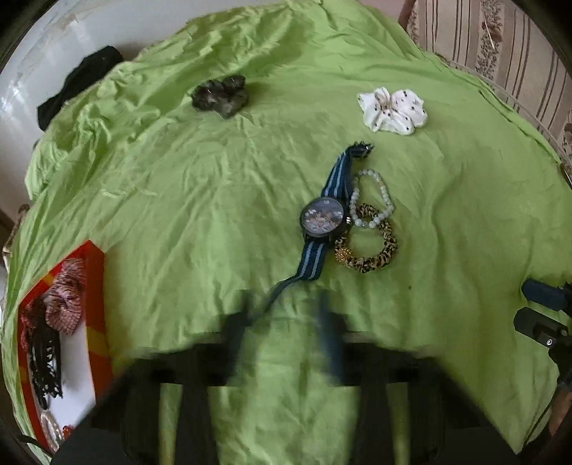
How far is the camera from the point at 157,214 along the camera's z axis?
0.686 feet

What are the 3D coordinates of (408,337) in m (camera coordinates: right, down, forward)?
(0.080, 0.064, 0.116)

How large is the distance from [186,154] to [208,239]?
0.496 ft

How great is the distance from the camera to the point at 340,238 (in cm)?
16.3

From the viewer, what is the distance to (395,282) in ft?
0.455

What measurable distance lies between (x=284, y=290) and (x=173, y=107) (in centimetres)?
41.2

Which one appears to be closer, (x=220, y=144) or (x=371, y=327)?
(x=371, y=327)

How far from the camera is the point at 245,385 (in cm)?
11.8

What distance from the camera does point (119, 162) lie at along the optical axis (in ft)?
1.007

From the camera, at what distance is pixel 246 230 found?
17.9cm

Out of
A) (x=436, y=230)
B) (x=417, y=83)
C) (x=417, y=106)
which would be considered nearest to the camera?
(x=436, y=230)

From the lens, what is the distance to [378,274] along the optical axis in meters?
0.145

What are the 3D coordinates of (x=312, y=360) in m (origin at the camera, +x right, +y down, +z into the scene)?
(0.018, 0.076, 0.121)

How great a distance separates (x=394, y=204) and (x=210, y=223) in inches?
6.43

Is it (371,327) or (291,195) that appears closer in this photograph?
(371,327)

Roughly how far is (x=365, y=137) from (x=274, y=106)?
15.0cm

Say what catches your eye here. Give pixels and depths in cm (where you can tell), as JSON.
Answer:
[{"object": "watch", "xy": [322, 219], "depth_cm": 17.2}, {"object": "pearl bracelet", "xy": [370, 200]}, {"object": "pink striped scrunchie", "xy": [68, 293]}, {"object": "black cloth", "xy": [79, 82]}, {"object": "leopard scrunchie", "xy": [372, 250], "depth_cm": 15.5}, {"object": "striped sofa", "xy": [501, 47]}]

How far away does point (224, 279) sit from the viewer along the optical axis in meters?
0.160
